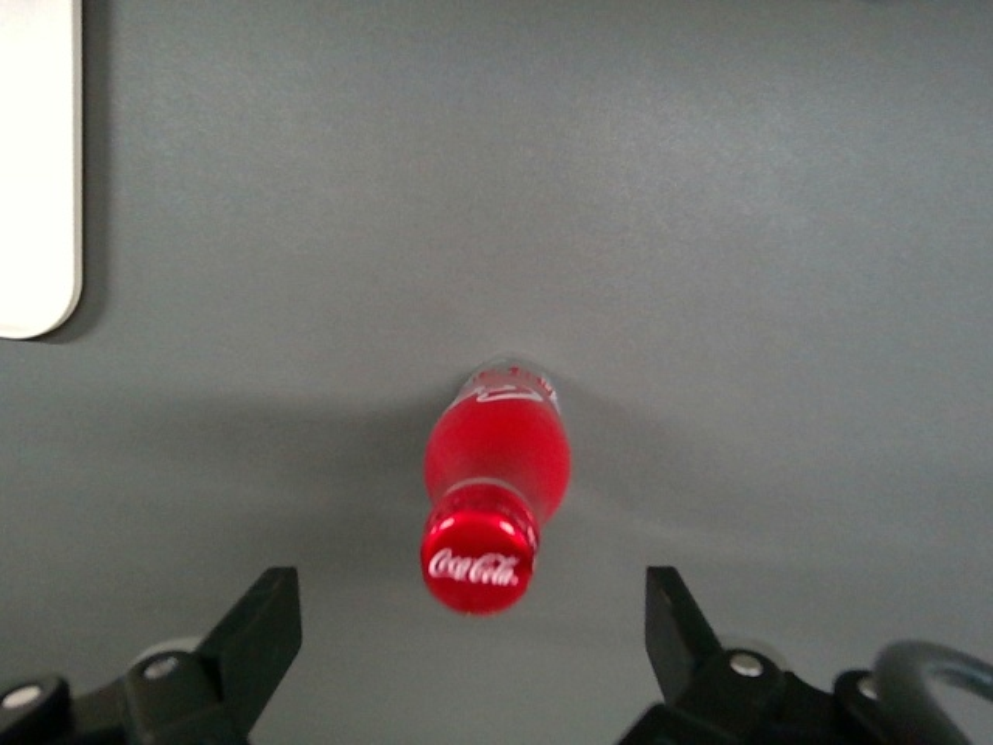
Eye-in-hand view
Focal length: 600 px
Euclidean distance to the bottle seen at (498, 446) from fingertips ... 4.6 centimetres
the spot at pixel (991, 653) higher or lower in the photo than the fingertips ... lower
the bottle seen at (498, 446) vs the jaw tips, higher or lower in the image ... higher
